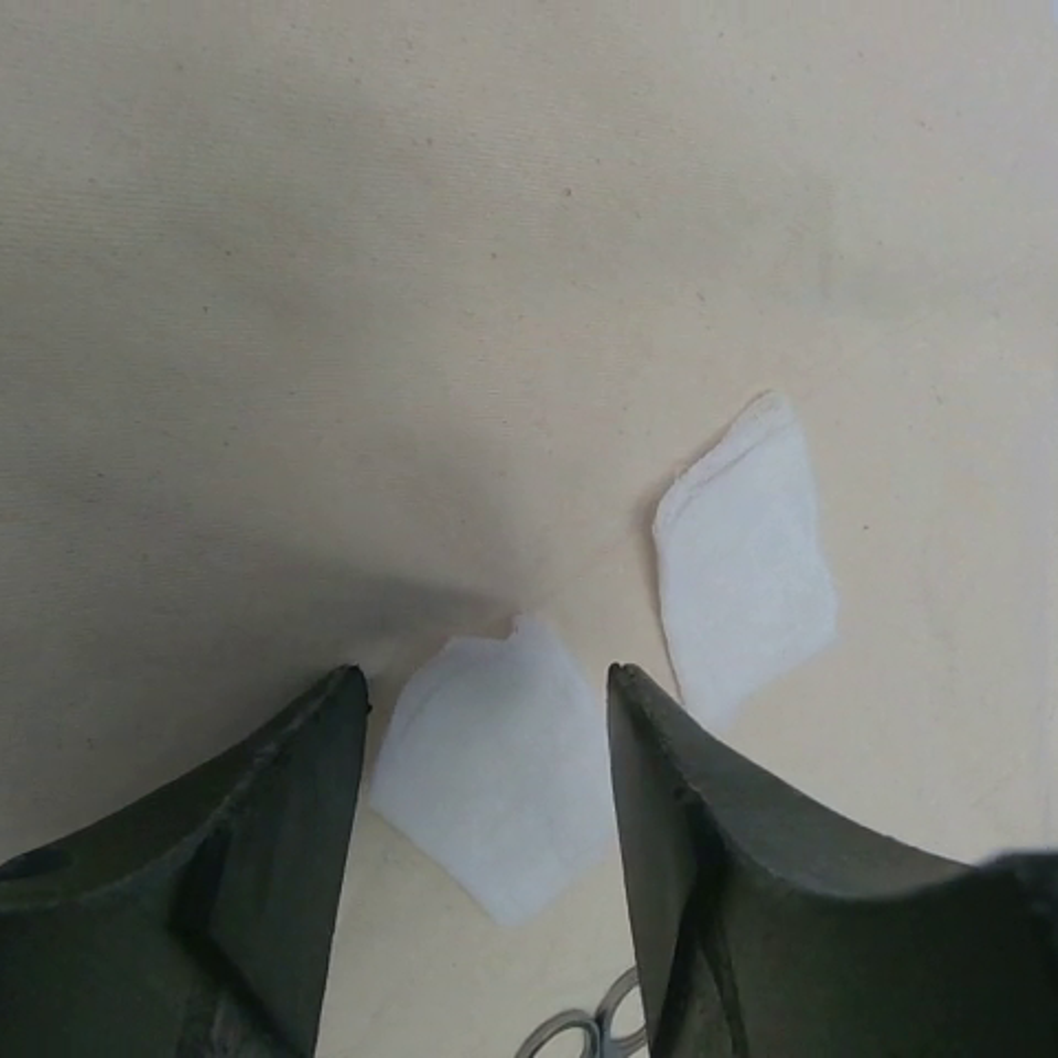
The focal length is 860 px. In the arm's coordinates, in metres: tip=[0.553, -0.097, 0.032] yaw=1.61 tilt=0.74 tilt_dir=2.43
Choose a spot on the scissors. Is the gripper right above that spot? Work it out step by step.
Scissors: at (571, 1019)
Where the gripper would land: (457, 654)
Offset right in the picture: about 0.033 m
Offset up in the picture: about -0.112 m
Picture right, in the arm's axes = (cos(yaw), sin(yaw)) = (cos(1.61), sin(1.61)) = (-0.039, 0.999)
Picture up, in the arm's axes = (-sin(yaw), cos(yaw)) = (-0.999, -0.039)
Move = offset right * picture right + offset up * picture up = 0.033 * (-0.039, 0.999) + (-0.112) * (-0.999, -0.039) = (0.111, 0.037) m
Goal = tip + move = (0.553, -0.097) + (0.111, 0.037) = (0.664, -0.060) m
Distance to move = sqrt(0.111^2 + 0.037^2) = 0.117 m
Lined up (within 0.02 m)? 0.117 >= 0.02, so no
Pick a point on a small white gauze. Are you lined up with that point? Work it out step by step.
Small white gauze: at (743, 574)
Where the gripper would land: (457, 654)
Offset right in the picture: about 0.074 m
Offset up in the picture: about 0.000 m
Picture right, in the arm's axes = (cos(yaw), sin(yaw)) = (cos(1.61), sin(1.61)) = (-0.039, 0.999)
Picture up, in the arm's axes = (-sin(yaw), cos(yaw)) = (-0.999, -0.039)
Move = offset right * picture right + offset up * picture up = 0.074 * (-0.039, 0.999) + 0.000 * (-0.999, -0.039) = (-0.003, 0.074) m
Goal = tip + move = (0.553, -0.097) + (-0.003, 0.074) = (0.550, -0.023) m
Distance to move = sqrt((-0.003)^2 + 0.074^2) = 0.074 m
Lined up (within 0.02 m)? 0.074 >= 0.02, so no
